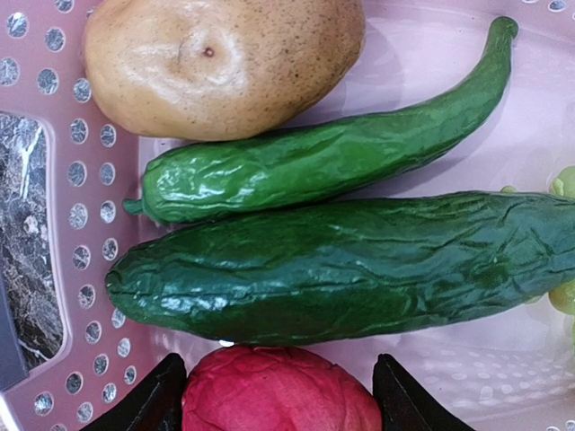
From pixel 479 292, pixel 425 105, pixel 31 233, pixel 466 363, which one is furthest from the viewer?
pixel 31 233

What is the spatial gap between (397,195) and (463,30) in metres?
0.075

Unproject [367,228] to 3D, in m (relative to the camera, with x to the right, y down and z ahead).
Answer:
(0.022, 0.003, 0.075)

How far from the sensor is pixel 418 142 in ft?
0.271

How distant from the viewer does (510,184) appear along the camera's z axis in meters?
0.097

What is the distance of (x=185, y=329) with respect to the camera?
0.279 ft

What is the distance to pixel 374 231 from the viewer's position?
7.4 cm

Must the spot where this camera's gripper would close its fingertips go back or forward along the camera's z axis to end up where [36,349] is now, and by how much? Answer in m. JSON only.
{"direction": "forward", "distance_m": 0.065}

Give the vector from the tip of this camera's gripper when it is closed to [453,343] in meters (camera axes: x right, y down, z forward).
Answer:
(0.073, 0.002, 0.015)

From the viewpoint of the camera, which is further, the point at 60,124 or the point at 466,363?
the point at 466,363

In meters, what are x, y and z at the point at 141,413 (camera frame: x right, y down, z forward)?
(-0.033, 0.048, 0.059)

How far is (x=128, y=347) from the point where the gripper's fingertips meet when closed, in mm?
65

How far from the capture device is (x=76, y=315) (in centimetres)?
8.6

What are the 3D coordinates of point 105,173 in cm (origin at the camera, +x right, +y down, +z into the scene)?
(-6.3, -1.5, 9.9)

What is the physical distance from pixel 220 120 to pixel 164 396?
0.245 ft

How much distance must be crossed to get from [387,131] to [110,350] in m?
0.124

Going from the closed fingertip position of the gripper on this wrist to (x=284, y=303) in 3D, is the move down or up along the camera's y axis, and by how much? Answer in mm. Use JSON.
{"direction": "up", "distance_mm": 30}

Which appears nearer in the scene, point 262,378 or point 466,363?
point 262,378

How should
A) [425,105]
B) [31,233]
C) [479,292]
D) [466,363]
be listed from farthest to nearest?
[31,233], [466,363], [425,105], [479,292]

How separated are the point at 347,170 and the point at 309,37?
0.125ft

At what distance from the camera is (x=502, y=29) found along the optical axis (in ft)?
0.275

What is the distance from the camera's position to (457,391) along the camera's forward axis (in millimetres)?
110

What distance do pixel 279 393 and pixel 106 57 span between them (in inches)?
3.79

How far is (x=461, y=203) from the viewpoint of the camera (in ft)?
0.233

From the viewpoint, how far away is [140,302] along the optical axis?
87 mm

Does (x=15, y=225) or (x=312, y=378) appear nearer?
(x=312, y=378)

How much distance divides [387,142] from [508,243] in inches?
1.72
